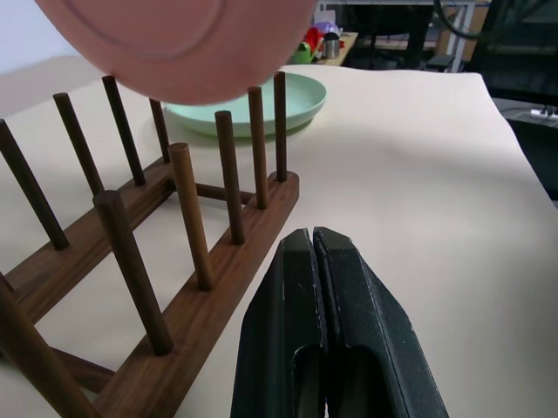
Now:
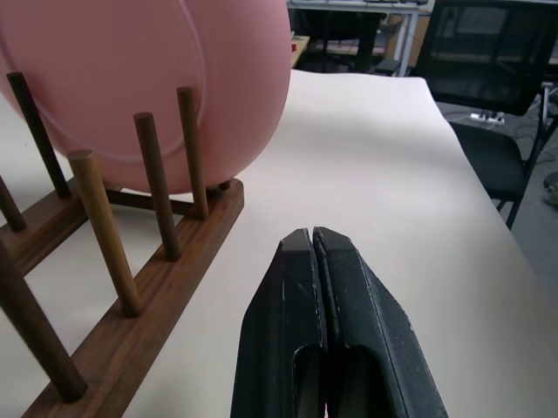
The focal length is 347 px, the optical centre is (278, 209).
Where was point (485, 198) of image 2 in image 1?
[542, 198]
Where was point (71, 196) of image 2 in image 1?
[145, 185]
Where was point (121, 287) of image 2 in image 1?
[199, 263]
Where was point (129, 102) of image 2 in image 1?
[202, 101]
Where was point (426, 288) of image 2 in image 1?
[477, 282]
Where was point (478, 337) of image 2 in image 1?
[529, 331]
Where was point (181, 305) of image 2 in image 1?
[245, 284]
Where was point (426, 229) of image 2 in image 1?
[478, 226]
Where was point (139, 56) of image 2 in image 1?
[214, 60]
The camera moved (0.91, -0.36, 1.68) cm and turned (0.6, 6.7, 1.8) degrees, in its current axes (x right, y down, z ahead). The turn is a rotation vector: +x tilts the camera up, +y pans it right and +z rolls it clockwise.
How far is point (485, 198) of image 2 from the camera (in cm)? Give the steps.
Same point in image 1: (542, 198)
Lens distortion: small
Corrected for the turn = (542, 198) rotated by (-0.6, -6.7, -1.8) degrees = (482, 195)
Shift in x = 482 - 485 = -3 px, too small to triangulate
Depth ≈ 27.9 cm
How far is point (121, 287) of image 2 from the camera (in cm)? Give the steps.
Same point in image 1: (199, 263)
Lens distortion: small
Corrected for the turn = (199, 263) rotated by (-0.6, -6.7, -1.8) degrees = (157, 272)
Shift in x = 157 - 121 = 36 px
Pixels from centre = 157 - 278 = -121 px
Depth = (focal length * move right - pixels from centre * move ahead) / shift = (347 * 0.91 - (-121) * 1.68) / 36 = (315.77 - (-203.28)) / 36 = 519.05 / 36 = 14.4 cm
